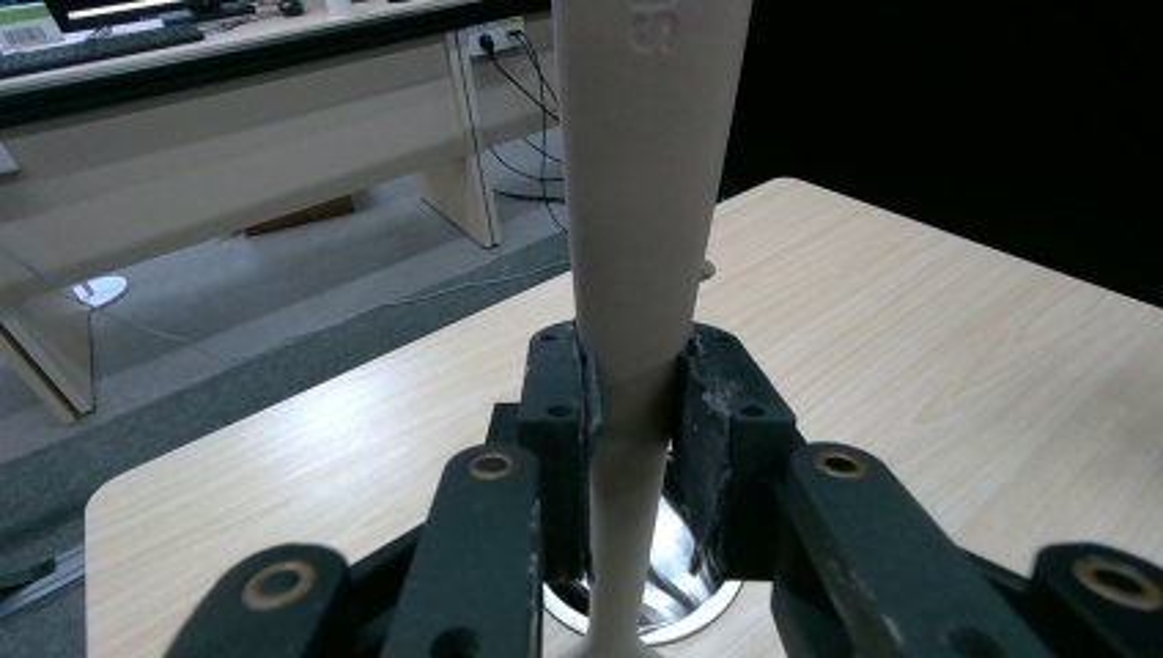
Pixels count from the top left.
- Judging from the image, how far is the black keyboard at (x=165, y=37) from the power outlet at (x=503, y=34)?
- I'd say 72.2 centimeters.
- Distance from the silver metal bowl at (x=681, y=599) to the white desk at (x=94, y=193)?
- Close to 138.5 centimeters.
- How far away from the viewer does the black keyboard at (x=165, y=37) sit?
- Around 115.6 centimeters.
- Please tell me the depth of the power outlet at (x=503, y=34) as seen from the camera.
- Roughly 149.1 centimeters.
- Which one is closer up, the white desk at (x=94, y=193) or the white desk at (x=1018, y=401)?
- The white desk at (x=1018, y=401) is nearer.
